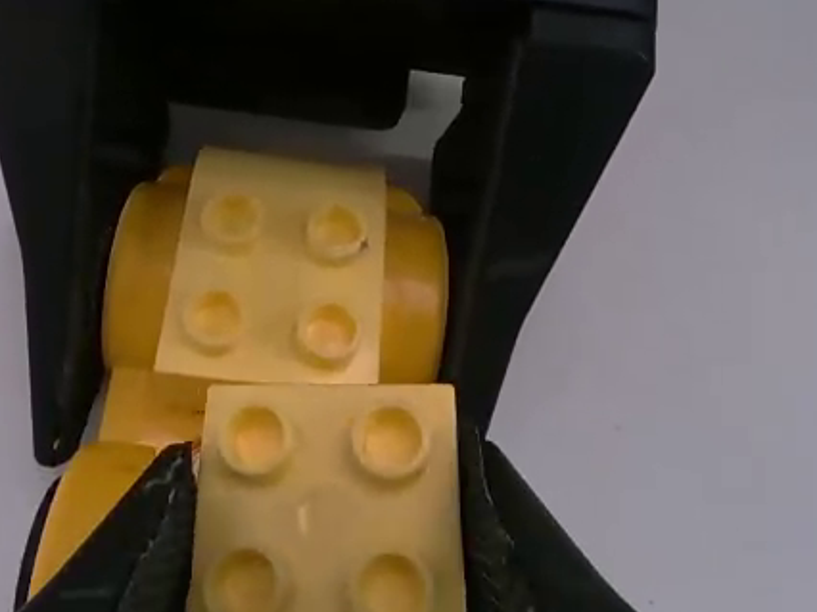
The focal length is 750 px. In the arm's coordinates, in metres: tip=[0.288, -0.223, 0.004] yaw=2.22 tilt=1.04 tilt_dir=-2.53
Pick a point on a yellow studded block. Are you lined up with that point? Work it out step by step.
Yellow studded block: at (330, 528)
Going straight down, the gripper lands at: (311, 490)
Gap right in the picture ≈ 0.001 m
Gap up in the picture ≈ -0.006 m
Picture right, in the arm's axes = (cos(yaw), sin(yaw)) = (cos(2.22), sin(2.22)) = (-0.605, 0.797)
Picture up, in the arm's axes = (-sin(yaw), cos(yaw)) = (-0.797, -0.605)
Move = gap right · picture right + gap up · picture up = 0.001 · (-0.605, 0.797) + (-0.006) · (-0.797, -0.605) = (0.004, 0.004) m
Goal = tip + move = (0.288, -0.223) + (0.004, 0.004) = (0.292, -0.219) m
Distance to move = √(0.004² + 0.004²) = 0.006 m
Lined up (within 0.02 m)? 0.006 < 0.02, so yes
